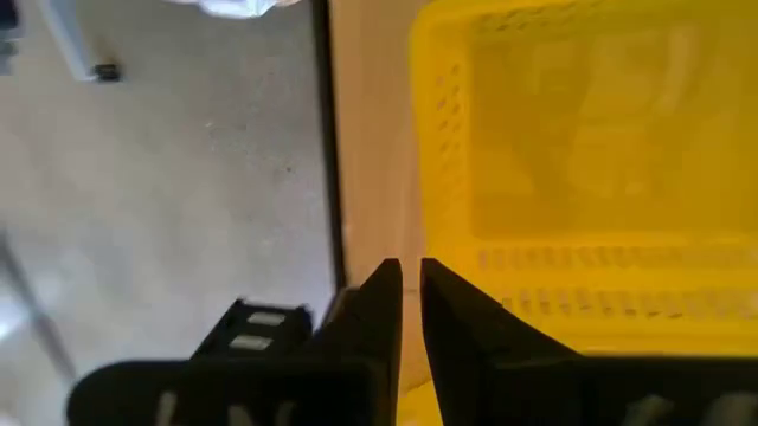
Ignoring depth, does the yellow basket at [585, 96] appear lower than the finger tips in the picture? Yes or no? No.
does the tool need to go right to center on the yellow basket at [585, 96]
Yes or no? Yes.
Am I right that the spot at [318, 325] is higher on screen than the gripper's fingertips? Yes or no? No.
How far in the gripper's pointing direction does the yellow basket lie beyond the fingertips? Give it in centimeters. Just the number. 7.1
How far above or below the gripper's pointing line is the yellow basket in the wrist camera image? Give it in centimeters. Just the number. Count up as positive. +4.5
